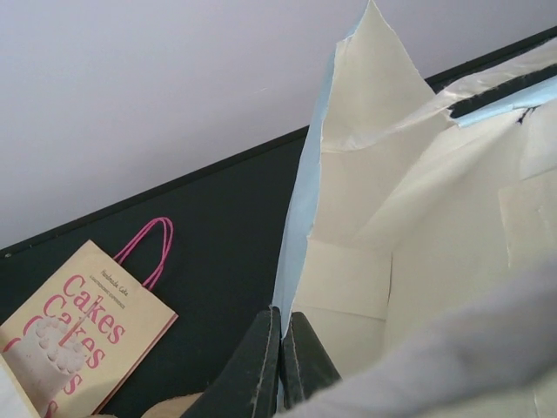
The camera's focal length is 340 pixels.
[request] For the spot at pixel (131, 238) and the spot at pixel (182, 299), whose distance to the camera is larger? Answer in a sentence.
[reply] The spot at pixel (131, 238) is farther.
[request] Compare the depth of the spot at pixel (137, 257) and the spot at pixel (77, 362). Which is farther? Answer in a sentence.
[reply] That would be the spot at pixel (137, 257).
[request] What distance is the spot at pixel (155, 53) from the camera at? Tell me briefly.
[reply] 0.421 m or so.
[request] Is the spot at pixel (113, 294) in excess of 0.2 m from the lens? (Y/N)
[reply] Y.
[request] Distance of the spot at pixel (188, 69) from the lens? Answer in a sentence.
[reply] It's 0.449 m away.
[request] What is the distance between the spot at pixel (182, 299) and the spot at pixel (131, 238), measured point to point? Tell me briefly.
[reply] Around 0.146 m, point to point.
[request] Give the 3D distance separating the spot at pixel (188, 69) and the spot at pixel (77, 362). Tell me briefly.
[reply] About 0.396 m apart.
